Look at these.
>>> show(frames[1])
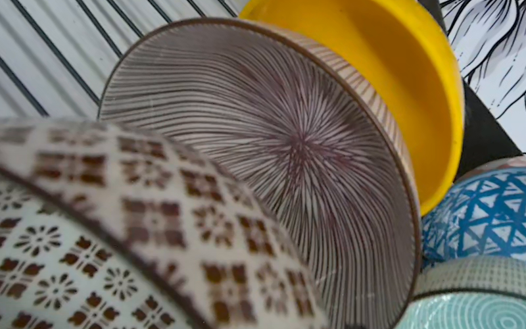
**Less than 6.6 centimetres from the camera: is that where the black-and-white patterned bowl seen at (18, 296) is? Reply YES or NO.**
NO

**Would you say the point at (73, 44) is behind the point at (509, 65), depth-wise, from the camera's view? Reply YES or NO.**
NO

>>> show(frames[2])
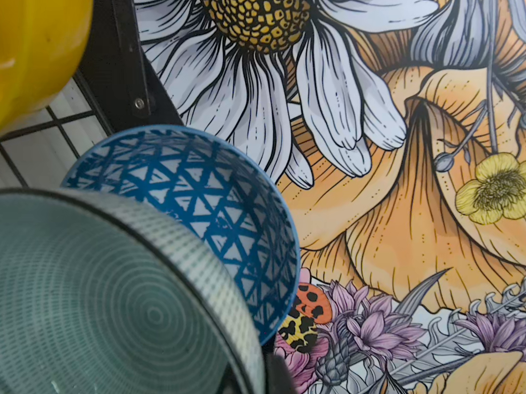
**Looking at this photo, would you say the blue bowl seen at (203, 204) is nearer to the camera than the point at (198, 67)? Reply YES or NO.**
YES

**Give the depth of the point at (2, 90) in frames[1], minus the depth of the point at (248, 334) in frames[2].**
11.0 centimetres

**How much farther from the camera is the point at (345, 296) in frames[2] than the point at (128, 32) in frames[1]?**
11.3 centimetres

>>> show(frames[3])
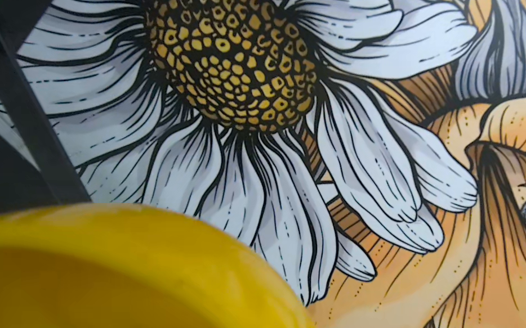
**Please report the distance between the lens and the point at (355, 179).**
About 23.2 centimetres

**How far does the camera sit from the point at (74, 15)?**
About 24.8 centimetres

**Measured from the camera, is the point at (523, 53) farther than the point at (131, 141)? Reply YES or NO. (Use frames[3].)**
NO

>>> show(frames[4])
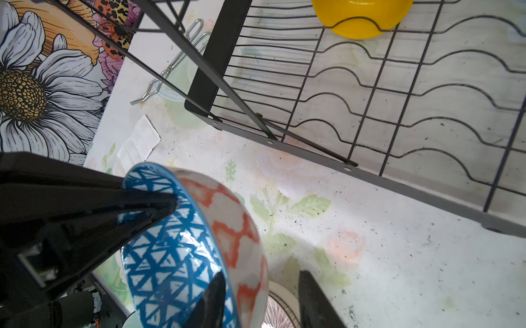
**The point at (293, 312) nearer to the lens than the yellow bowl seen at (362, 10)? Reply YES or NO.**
YES

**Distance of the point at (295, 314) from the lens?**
About 18.7 centimetres

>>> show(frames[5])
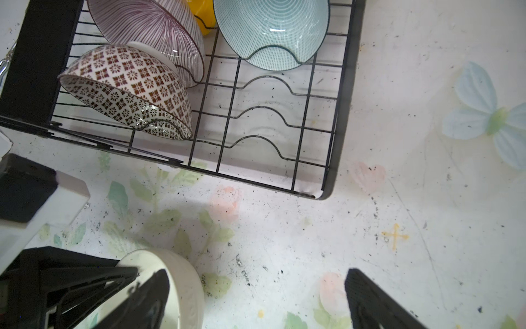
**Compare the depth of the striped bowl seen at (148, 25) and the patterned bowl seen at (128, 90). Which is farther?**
The striped bowl

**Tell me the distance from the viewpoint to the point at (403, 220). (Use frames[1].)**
About 14.5 centimetres

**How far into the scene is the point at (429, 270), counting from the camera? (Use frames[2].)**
About 30.9 centimetres

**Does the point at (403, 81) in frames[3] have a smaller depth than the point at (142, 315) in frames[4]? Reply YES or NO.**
NO

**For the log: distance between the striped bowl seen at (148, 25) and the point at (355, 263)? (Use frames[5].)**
About 35.9 centimetres

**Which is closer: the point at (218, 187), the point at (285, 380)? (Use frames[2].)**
The point at (285, 380)

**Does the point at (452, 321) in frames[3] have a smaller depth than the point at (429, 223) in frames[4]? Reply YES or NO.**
NO

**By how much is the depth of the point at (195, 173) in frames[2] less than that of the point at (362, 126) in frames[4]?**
7.2 centimetres

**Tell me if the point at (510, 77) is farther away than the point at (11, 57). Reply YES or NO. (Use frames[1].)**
YES

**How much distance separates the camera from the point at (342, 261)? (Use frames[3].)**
About 25.2 centimetres

